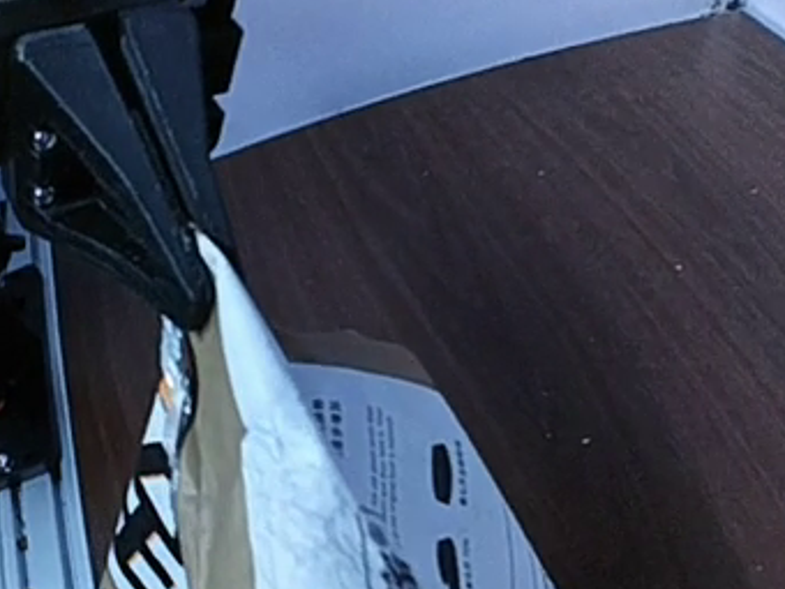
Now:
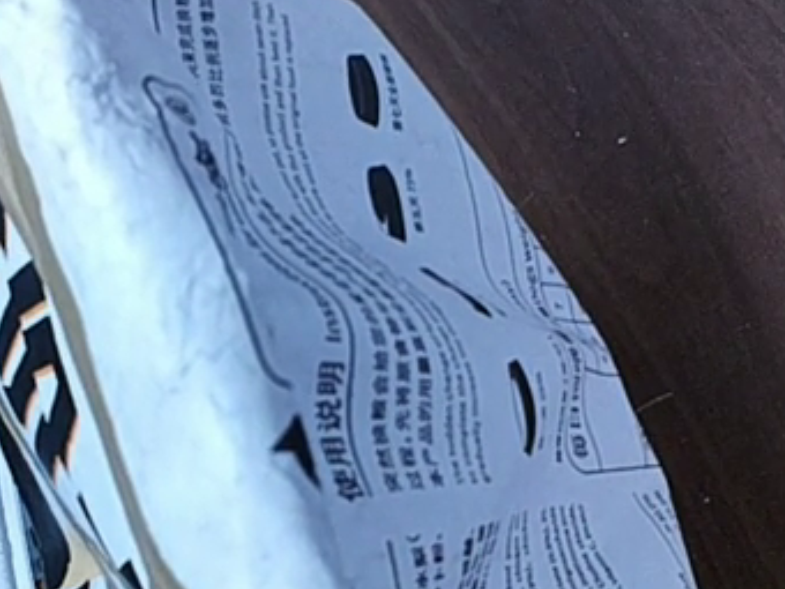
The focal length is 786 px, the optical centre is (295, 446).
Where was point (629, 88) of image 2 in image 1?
[592, 392]
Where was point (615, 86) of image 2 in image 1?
[581, 390]
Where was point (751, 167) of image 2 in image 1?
[695, 459]
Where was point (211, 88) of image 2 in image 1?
hidden
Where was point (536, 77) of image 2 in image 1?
[514, 381]
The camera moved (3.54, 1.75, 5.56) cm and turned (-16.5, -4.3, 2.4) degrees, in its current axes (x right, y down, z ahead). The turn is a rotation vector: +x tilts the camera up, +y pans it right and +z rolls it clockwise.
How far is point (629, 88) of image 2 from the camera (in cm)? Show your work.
In image 1: (592, 392)
Lens distortion: too large to triangulate
Estimated depth ≈ 33.5 cm
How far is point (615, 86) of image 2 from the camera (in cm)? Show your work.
In image 1: (581, 390)
Lens distortion: too large to triangulate
Estimated depth ≈ 33.8 cm
